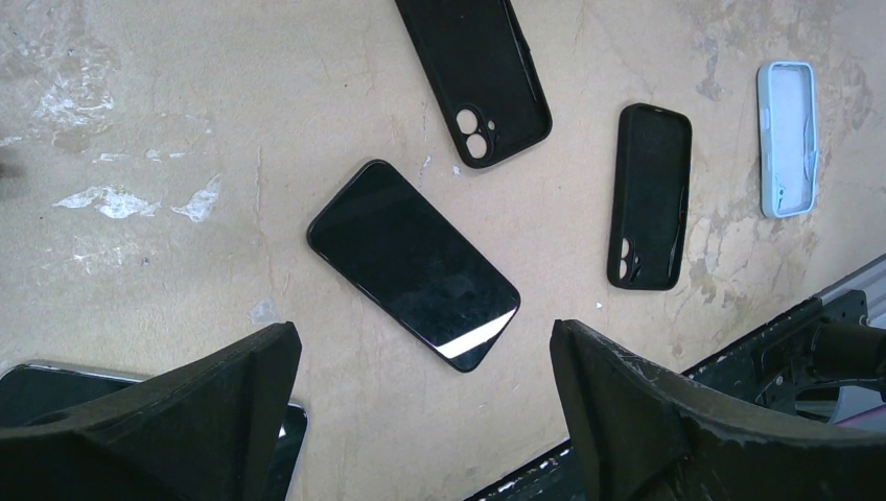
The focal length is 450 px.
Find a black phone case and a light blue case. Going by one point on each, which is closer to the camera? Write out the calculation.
Black phone case: pixel (466, 33), depth ≈ 29.9 cm
Light blue case: pixel (786, 78), depth ≈ 44.6 cm
Compare the depths: 29.9 < 44.6
Answer: black phone case
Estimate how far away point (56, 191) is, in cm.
21.7
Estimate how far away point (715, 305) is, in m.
0.429
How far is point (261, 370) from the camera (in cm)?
12.0
